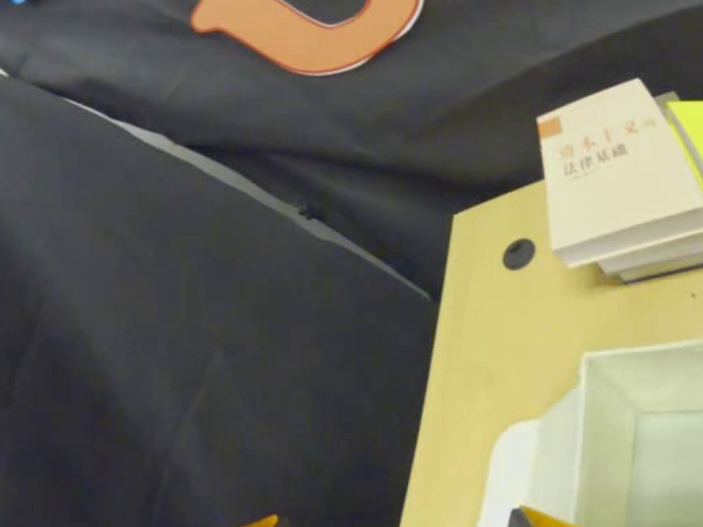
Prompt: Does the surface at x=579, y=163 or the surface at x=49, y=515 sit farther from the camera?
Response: the surface at x=49, y=515

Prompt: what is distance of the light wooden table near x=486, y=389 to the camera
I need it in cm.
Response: 54.3 cm

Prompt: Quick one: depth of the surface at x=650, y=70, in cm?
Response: 48.5 cm

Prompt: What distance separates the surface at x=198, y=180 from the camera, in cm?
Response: 87.0 cm

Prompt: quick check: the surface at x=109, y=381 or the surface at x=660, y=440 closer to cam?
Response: the surface at x=660, y=440

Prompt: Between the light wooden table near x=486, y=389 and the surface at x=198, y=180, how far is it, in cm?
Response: 70.4 cm

